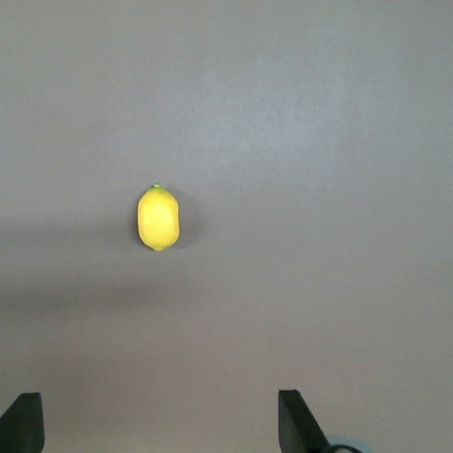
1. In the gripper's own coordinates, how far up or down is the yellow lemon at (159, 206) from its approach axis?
The gripper should go 2.9 inches up.
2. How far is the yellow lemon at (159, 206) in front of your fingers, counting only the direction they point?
It's 15.1 inches.
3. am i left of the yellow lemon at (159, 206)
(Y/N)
N
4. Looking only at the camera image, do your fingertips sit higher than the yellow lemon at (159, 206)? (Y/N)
N.
